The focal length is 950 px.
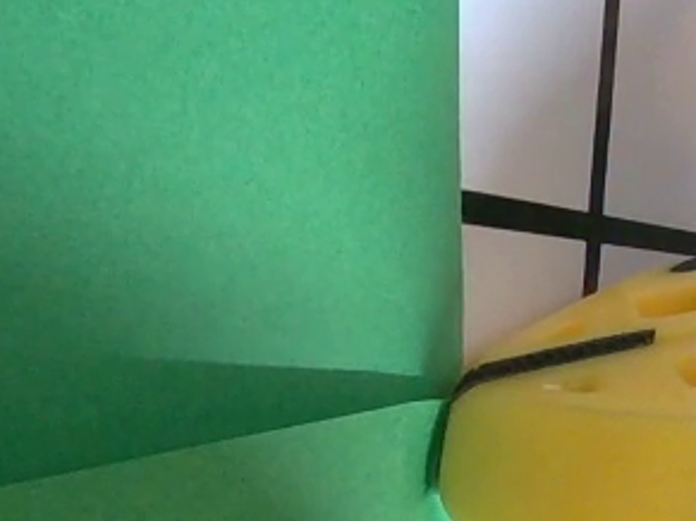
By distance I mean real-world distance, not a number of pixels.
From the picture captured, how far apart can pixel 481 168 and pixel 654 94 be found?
44 millimetres

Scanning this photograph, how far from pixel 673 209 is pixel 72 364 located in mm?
105

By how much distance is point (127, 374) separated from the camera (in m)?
0.08

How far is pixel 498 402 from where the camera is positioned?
0.10 meters

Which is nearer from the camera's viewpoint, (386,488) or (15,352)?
(15,352)

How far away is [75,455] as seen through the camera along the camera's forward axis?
76 mm

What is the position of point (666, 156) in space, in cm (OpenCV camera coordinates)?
(4.9, -1.6, 14.7)

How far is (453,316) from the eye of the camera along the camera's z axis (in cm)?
10.9

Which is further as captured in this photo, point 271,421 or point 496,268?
point 496,268

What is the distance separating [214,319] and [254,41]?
0.082ft

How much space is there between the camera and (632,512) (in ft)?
0.28

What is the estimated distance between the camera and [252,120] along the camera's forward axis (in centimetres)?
8.8

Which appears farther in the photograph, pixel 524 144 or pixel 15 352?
pixel 524 144

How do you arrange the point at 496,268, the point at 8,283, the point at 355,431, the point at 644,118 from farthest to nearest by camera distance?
the point at 644,118 > the point at 496,268 > the point at 355,431 > the point at 8,283

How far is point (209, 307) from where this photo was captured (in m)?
0.09

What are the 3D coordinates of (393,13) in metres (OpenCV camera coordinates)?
(0.005, -0.025, 0.101)

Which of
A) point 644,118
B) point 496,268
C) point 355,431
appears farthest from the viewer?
point 644,118

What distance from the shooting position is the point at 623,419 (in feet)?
0.28

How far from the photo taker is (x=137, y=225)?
0.262ft

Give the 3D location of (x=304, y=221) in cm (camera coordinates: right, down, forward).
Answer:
(-0.4, -0.4, 9.3)

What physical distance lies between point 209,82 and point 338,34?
0.055 feet

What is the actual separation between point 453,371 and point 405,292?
1.2 cm

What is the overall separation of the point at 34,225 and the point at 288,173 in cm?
2.6
